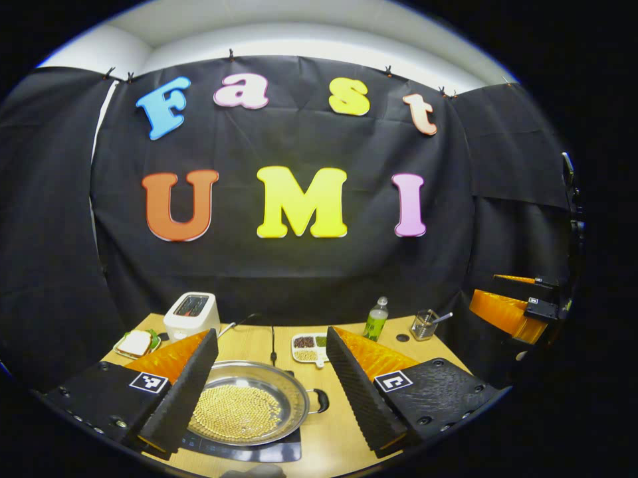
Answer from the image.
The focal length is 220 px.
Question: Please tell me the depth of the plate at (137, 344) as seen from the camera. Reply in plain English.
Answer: Estimated at 0.362 m.

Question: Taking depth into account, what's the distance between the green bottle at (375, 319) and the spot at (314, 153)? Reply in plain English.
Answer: Around 0.648 m, point to point.

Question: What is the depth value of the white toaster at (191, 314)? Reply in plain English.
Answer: The depth is 0.453 m.

